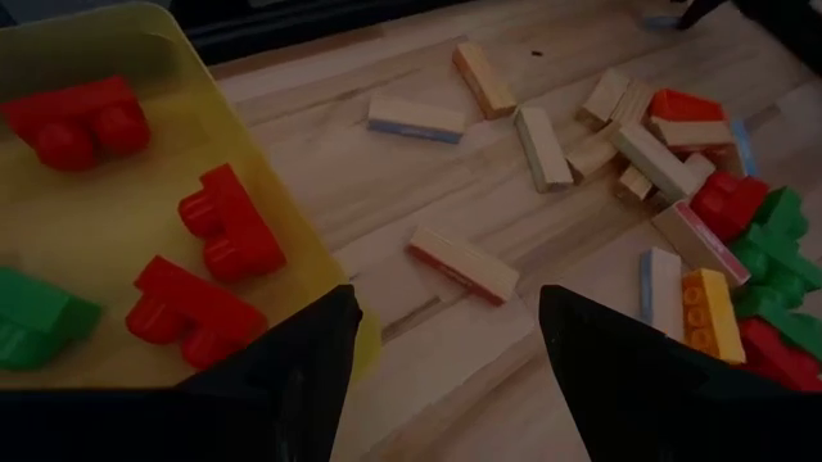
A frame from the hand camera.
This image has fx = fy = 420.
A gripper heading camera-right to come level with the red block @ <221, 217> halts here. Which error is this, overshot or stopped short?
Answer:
overshot
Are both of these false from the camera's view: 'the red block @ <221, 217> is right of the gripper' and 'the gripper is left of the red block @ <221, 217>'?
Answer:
yes
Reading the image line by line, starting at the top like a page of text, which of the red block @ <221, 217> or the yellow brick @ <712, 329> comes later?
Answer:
the yellow brick
